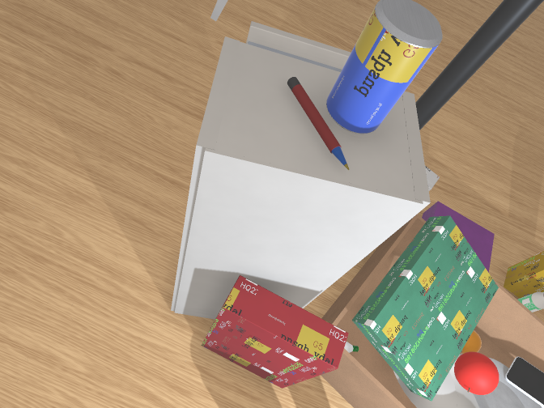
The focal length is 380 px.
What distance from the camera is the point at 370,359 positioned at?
890 millimetres

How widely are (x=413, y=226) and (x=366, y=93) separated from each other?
2.153 feet

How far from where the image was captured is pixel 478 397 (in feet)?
2.615

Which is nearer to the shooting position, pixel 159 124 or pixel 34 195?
pixel 34 195

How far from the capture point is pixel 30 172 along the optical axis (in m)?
0.905

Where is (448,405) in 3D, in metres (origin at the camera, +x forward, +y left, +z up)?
(0.788, -0.367, -0.417)

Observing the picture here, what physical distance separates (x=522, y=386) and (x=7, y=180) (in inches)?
49.73

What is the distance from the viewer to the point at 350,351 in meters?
0.867

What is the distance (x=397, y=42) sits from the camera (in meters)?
0.322

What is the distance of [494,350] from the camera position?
0.987 m

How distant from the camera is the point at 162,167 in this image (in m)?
1.006

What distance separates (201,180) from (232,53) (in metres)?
0.153

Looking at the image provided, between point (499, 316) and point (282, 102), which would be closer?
point (282, 102)

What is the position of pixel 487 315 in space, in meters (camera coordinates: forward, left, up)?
(0.955, -0.544, -0.281)

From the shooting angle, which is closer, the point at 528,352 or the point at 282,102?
the point at 282,102

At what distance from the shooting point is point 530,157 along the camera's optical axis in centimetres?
145.6

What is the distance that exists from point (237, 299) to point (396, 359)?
0.334 meters
